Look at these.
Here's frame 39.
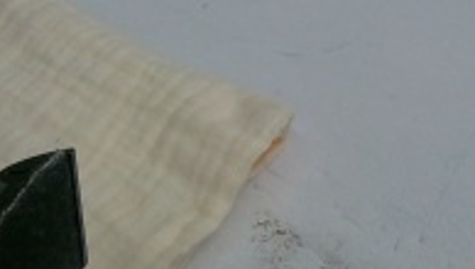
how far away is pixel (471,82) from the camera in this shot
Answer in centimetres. 25 cm
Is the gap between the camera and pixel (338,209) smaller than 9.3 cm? nope
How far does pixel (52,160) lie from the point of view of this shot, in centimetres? 9 cm
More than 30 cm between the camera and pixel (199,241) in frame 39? nope
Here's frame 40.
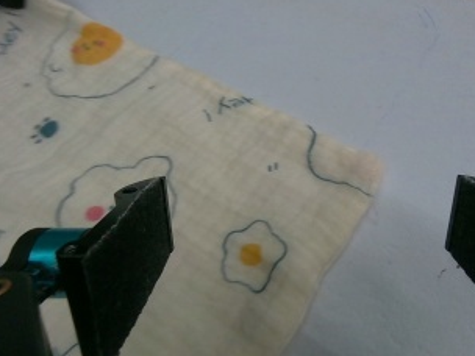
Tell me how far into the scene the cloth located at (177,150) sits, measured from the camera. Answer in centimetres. 18 cm
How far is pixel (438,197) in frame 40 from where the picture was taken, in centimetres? 14 cm
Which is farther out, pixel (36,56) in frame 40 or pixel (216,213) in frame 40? pixel (36,56) in frame 40
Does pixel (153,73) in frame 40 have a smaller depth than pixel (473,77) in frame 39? yep
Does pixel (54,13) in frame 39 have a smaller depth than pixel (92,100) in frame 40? nope
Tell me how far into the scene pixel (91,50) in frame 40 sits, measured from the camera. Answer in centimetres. 23 cm
